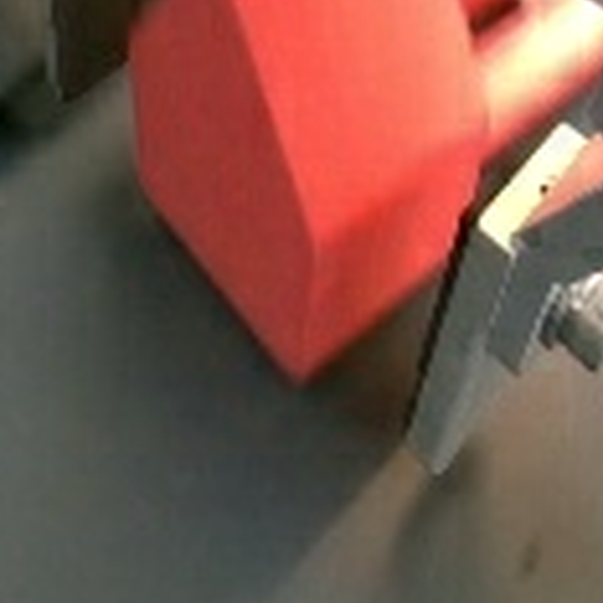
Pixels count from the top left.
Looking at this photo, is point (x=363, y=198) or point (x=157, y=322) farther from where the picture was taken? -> Point (x=157, y=322).
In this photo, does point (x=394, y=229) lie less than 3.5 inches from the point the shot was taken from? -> No.
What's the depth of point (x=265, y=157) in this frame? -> 5.0 inches.
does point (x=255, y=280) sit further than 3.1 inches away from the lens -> Yes.
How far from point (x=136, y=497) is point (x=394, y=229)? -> 2.2 inches.
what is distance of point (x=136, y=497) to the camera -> 5.4 inches.
